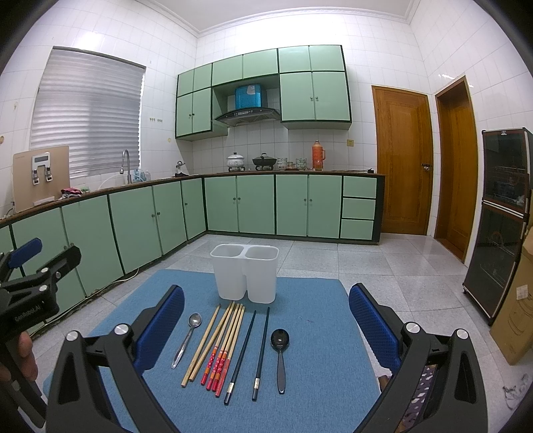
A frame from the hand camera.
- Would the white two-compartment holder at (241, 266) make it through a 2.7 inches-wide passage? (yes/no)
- No
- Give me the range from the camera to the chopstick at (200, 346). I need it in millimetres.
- Depth: 319 millimetres.
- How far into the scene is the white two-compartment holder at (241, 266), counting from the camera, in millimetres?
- 441 millimetres.
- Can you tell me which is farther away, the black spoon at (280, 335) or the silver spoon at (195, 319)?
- My answer is the silver spoon.
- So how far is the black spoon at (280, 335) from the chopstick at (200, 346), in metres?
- Estimated: 0.150 metres.
